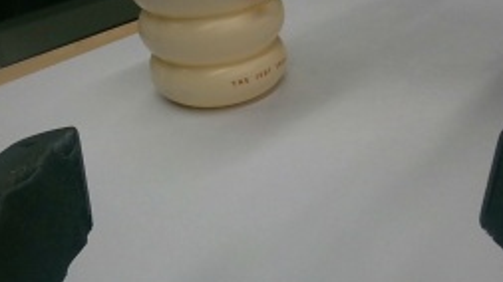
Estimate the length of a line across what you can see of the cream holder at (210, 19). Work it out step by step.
Physical span ≈ 9.6 cm
Edge pixels: (139, 25), (284, 14)
Span in the image = √((284 − 139)² + (25 − 14)²) = 145 px
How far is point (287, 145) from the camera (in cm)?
26.1
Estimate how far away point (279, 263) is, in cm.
18.9
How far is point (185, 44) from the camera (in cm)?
26.9
